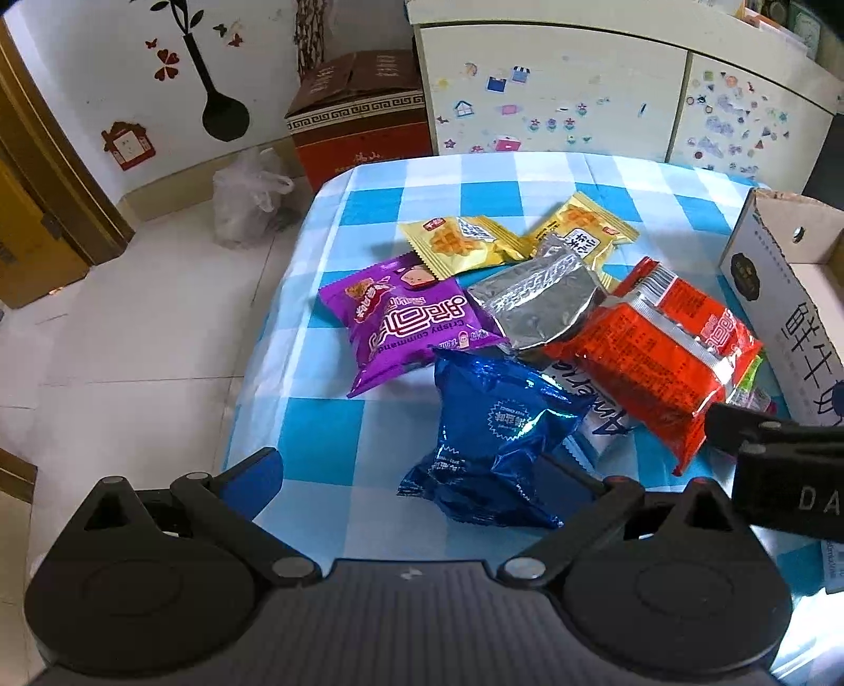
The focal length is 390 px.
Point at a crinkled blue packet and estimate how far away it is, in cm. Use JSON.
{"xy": [501, 438], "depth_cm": 16.9}
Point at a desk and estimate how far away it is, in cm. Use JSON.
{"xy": [475, 174], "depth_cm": 34.5}
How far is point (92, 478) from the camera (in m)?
0.573
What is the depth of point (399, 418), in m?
0.236
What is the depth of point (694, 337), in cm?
16.2
